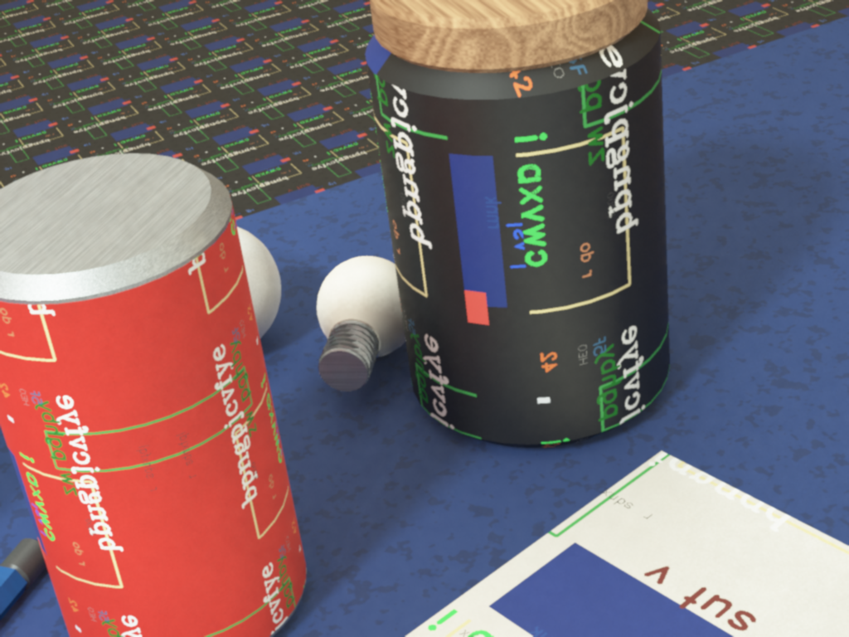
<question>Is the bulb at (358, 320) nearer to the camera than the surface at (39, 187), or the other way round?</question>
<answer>The surface at (39, 187) is closer.</answer>
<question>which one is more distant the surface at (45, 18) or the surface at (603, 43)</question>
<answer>The surface at (45, 18), I'd say.</answer>
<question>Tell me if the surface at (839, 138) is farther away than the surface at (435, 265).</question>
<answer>Yes.</answer>
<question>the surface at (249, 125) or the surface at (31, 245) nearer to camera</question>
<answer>The surface at (31, 245) is closer.</answer>
